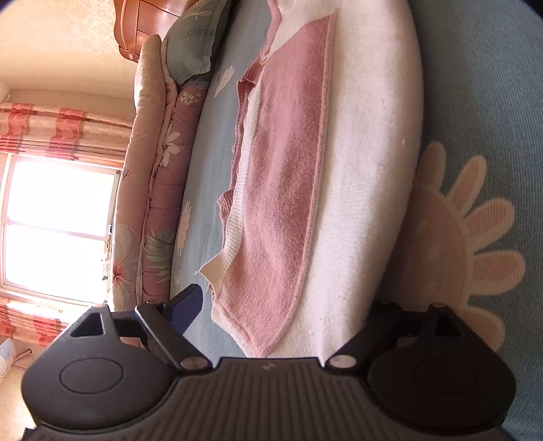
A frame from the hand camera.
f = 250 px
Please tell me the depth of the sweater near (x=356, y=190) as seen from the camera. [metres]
I'd say 0.118 m.

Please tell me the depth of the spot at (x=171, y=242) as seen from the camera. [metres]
I'd say 0.774 m.

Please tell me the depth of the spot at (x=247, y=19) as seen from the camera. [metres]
I'd say 0.468 m.

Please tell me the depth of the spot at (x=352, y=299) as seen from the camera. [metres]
I'd say 0.109 m.

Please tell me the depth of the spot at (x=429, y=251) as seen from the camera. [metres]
I'd say 0.096 m.

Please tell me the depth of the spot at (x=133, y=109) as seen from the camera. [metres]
I'd say 2.010 m.

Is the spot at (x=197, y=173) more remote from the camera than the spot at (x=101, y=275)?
No.

